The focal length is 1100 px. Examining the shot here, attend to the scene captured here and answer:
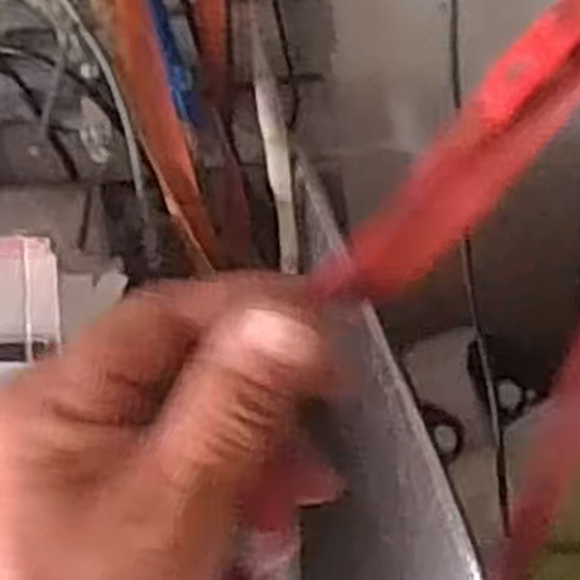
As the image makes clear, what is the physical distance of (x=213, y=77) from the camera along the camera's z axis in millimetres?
670

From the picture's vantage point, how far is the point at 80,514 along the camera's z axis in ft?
1.004

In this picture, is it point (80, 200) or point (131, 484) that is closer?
point (131, 484)

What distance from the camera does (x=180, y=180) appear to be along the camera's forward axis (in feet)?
2.146

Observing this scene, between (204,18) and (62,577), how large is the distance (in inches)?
16.13

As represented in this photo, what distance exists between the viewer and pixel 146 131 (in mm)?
638

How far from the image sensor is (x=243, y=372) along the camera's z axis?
0.303m

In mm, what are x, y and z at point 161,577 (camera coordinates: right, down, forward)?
(-34, 77, 307)

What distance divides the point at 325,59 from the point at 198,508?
18.85 inches

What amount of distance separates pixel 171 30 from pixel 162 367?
1.207ft

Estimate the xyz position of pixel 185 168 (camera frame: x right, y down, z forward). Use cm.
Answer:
(-6.1, -7.1, 65.0)

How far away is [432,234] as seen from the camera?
295 mm

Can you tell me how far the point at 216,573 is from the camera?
12.90 inches

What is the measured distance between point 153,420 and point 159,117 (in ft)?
1.115

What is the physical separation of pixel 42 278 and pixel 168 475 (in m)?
0.372

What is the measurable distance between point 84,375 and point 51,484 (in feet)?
0.100

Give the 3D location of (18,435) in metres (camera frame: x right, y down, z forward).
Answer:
(-0.074, 0.039, 0.311)

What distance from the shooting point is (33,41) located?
687 mm

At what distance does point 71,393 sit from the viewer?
313 mm
